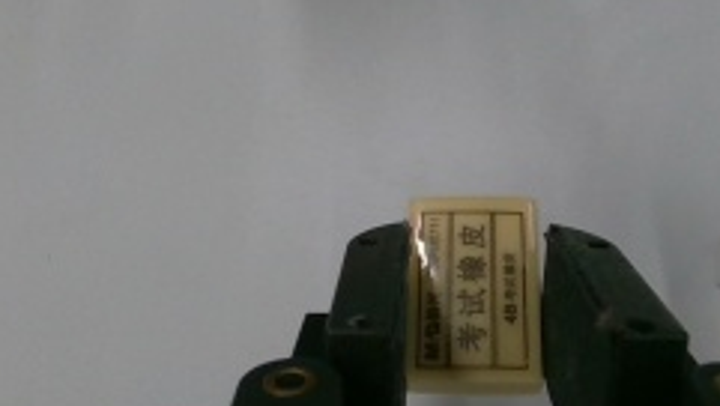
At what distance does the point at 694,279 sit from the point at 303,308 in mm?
89

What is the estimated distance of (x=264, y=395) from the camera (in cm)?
6.2

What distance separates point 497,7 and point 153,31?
95mm

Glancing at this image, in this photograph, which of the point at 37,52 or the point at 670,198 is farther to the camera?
the point at 37,52

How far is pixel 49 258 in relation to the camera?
16.4 cm

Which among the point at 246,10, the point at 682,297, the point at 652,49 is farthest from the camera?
the point at 246,10

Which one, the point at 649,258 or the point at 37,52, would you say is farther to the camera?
the point at 37,52

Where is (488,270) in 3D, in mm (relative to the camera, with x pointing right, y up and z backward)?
(20, -10, -98)

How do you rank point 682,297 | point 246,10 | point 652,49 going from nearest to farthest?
point 682,297 → point 652,49 → point 246,10

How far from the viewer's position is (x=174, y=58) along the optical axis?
183mm

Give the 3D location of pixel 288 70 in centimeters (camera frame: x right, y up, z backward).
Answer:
(-1.9, 3.5, -17.7)

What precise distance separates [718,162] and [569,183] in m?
0.036

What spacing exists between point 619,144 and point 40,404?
148 mm

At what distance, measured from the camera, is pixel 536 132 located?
159 mm

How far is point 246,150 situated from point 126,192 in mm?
32

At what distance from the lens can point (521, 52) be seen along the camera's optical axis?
169 millimetres

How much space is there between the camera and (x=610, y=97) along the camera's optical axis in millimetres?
160

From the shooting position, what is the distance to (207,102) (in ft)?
0.577

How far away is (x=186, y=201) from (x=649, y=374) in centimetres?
12.7

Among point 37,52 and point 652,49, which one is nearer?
point 652,49

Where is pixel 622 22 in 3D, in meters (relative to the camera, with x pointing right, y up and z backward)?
(0.070, 0.048, -0.168)

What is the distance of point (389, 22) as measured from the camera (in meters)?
0.178

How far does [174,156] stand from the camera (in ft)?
0.561
